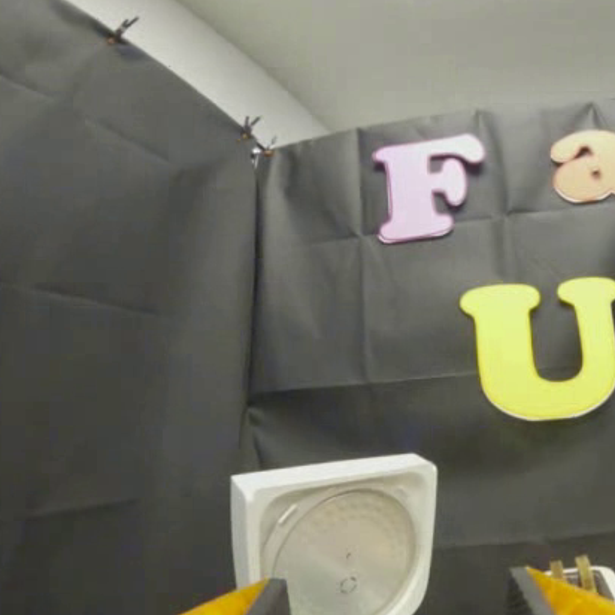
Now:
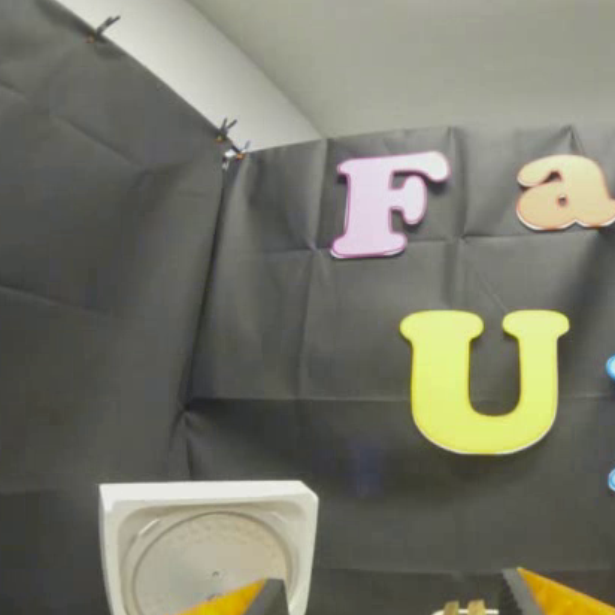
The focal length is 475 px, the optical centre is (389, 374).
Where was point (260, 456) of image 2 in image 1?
[329, 443]
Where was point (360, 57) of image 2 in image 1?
[358, 48]
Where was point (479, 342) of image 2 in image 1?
[538, 312]
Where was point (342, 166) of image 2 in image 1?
[377, 154]
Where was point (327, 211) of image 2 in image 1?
[369, 198]
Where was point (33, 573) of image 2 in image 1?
[117, 586]
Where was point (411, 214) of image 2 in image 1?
[453, 195]
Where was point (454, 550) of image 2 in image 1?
[536, 515]
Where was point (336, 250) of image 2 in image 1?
[384, 235]
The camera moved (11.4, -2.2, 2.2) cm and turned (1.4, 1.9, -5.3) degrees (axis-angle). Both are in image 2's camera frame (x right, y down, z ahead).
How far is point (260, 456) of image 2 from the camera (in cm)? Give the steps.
In image 1: (329, 443)
Lens distortion: too large to triangulate
Depth ≈ 104.5 cm
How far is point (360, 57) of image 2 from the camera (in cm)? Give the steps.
In image 1: (358, 48)
Lens distortion: too large to triangulate
Depth ≈ 219.4 cm
